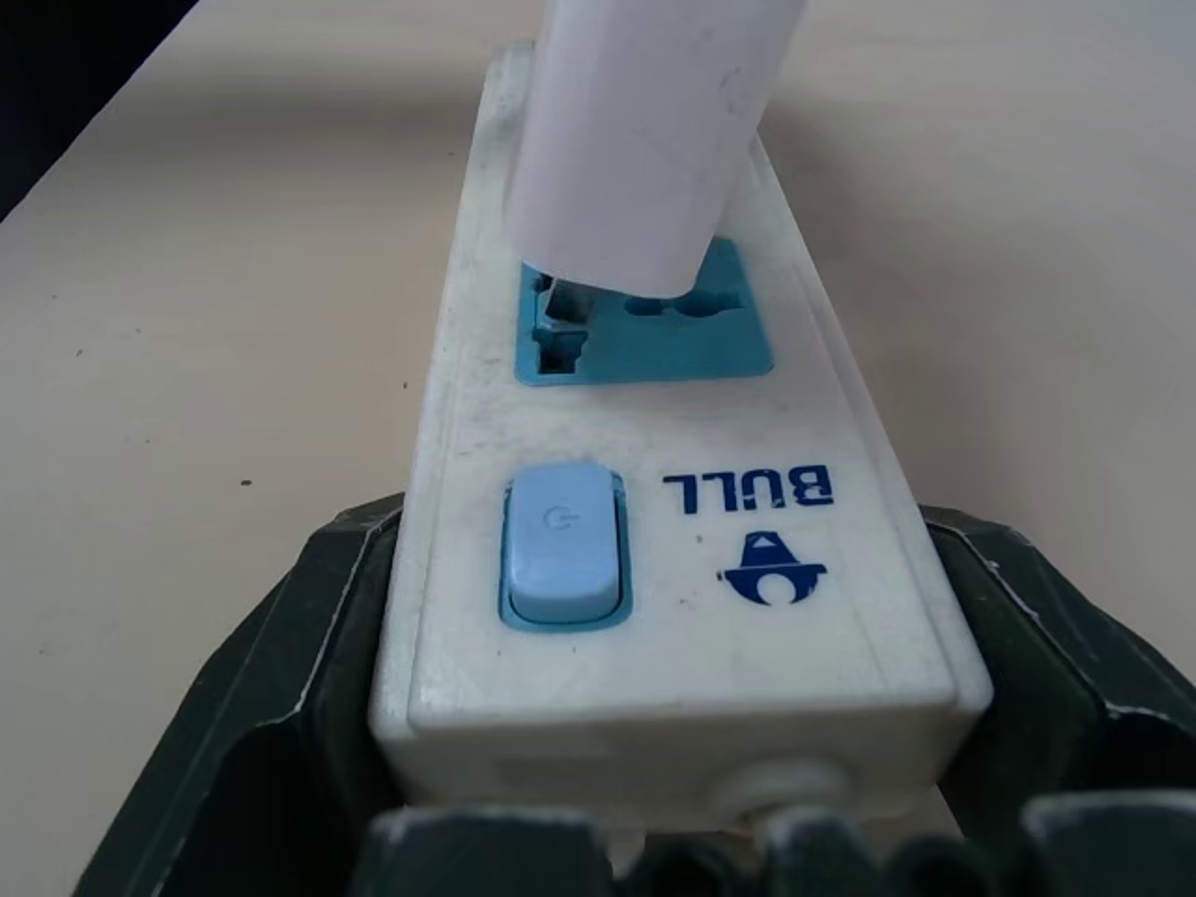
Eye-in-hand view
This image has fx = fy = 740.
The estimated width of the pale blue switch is 1 centimeter.
